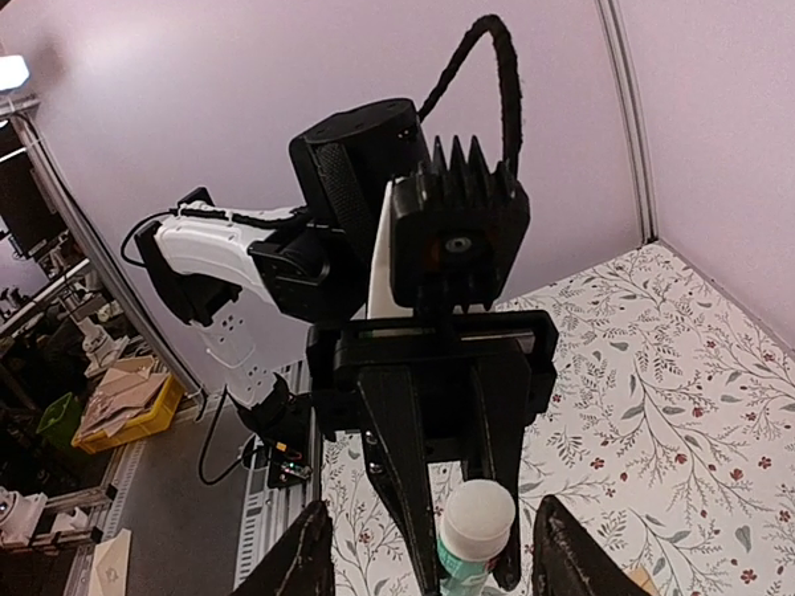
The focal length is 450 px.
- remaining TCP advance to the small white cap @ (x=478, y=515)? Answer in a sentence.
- The remaining forward travel before the fingers are even with the small white cap @ (x=478, y=515) is 0.006 metres.
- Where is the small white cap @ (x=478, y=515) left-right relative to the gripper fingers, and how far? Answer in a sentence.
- I need to move sideways to line up with the small white cap @ (x=478, y=515), and the move is 0.012 metres right.
